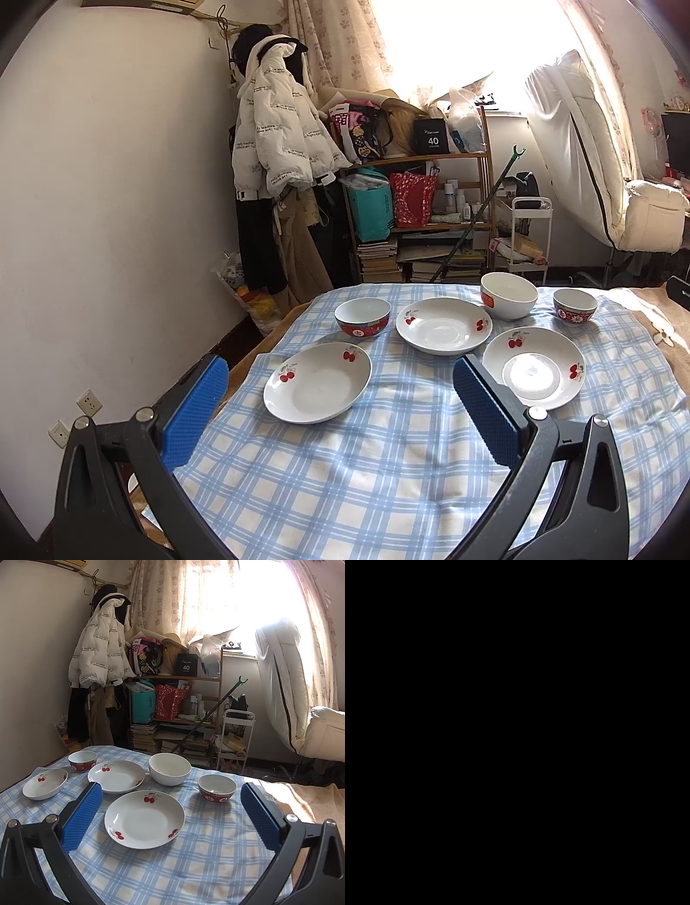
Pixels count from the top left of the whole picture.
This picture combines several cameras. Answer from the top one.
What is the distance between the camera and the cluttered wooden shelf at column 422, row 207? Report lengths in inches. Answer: 43.7 in
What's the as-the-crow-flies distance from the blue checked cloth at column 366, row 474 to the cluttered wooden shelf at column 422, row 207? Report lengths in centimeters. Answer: 107.1 cm
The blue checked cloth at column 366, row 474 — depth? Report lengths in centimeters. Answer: 25.8 cm
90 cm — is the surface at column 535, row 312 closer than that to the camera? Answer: yes
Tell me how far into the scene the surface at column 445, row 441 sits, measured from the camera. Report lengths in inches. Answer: 10.9 in
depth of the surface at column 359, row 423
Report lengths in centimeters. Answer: 33.1 cm
